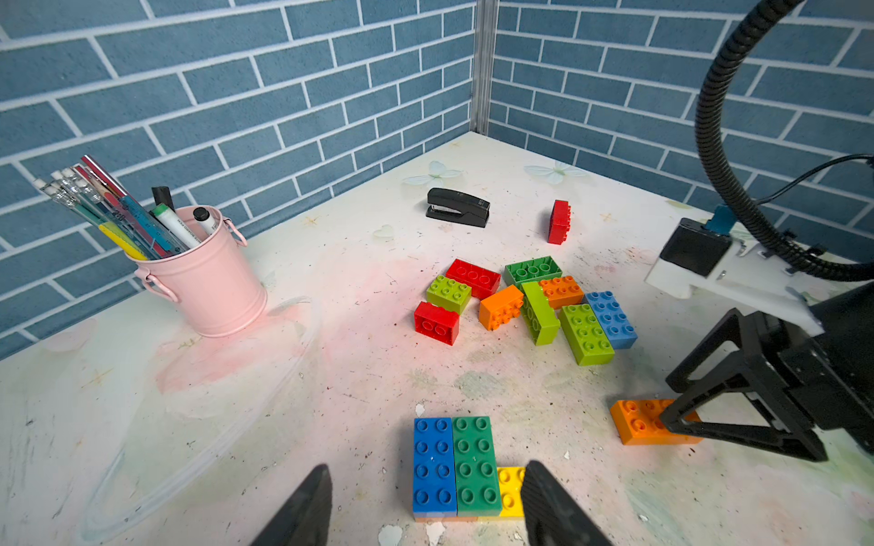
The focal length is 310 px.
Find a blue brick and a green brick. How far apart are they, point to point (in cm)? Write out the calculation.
Blue brick: at (153, 48), depth ~ 35.5 cm
Green brick: at (478, 490), depth ~ 22.4 cm
Offset in the image plane ~ 53.4 cm
Depth offset = 35.5 - 22.4 = 13.1 cm
Total distance = sqrt(offset in the image plane**2 + depth offset**2) = sqrt(53.4**2 + 13.1**2) = 55.0 cm
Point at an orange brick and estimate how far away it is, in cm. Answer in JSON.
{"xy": [642, 429], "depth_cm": 26.3}
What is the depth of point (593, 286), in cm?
39.7
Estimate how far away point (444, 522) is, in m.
0.25
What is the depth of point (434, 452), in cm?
24.2
